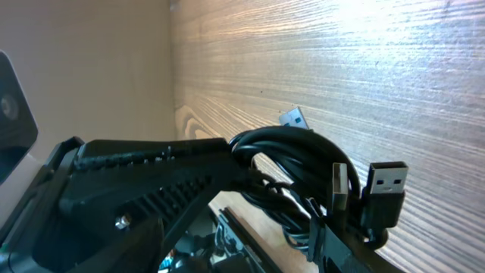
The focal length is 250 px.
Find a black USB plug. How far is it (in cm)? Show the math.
Position in the image: (383, 193)
Edge pixels: (363, 193), (403, 197)
Apparent size = √((403 − 363)² + (197 − 193)²) = 40 px
Real size ≈ 1.5 cm
Distance from the camera = focal length × real size / apparent size = 250 × 1.5 / 40 = 9.4 cm
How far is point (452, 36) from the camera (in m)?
0.165
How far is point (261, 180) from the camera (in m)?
0.148
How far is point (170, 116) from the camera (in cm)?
82.5
